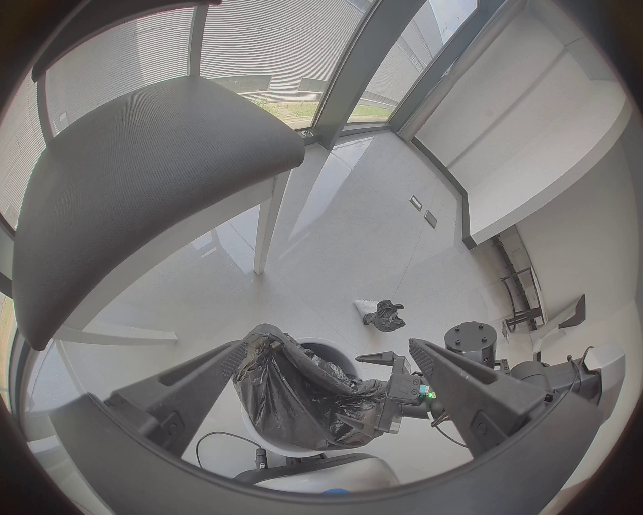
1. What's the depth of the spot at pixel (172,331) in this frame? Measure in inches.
approximately 14.6 in
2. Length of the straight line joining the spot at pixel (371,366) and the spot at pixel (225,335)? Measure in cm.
approximately 51.0 cm
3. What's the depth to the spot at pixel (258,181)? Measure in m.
approximately 0.158 m
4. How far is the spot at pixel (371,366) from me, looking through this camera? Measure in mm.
approximately 560 mm
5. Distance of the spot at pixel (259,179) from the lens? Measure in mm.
approximately 154 mm
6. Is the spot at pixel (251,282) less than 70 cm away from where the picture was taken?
yes
